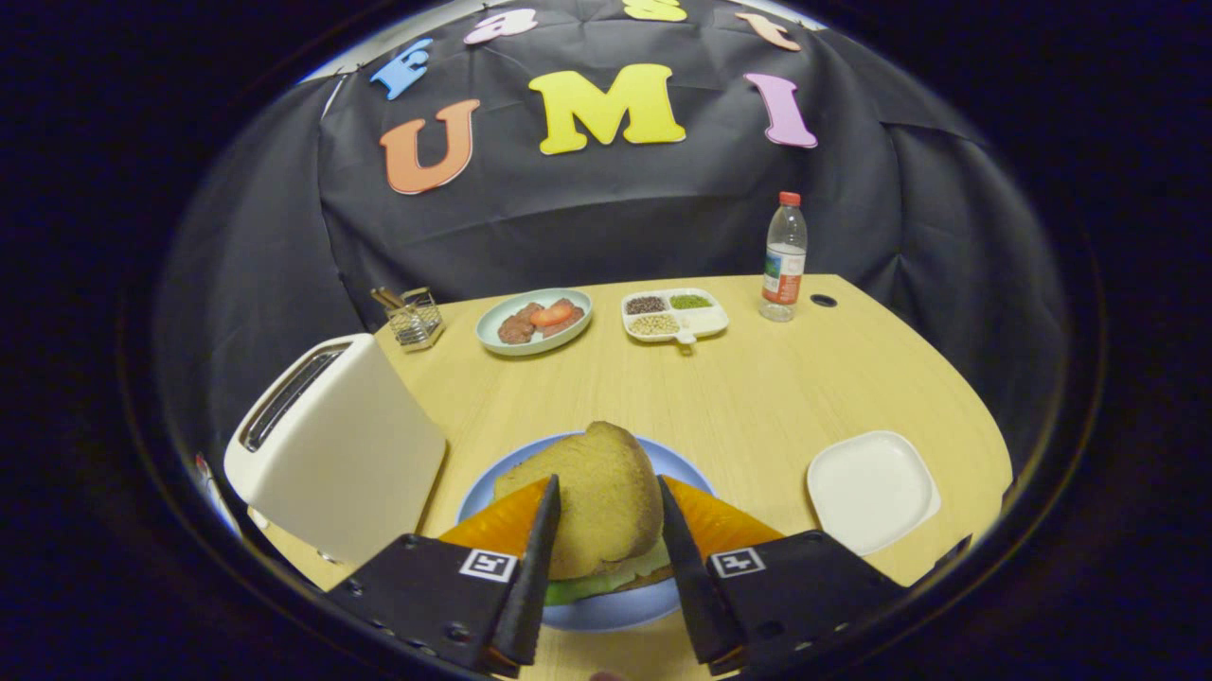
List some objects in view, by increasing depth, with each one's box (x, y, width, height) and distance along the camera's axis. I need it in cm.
- clear plastic bottle: [759, 192, 48, 130]; 37.5 cm
- white divided tray: [620, 288, 109, 56]; 44.0 cm
- wire metal basket: [387, 287, 58, 65]; 46.6 cm
- brown meat piece: [498, 303, 46, 41]; 48.2 cm

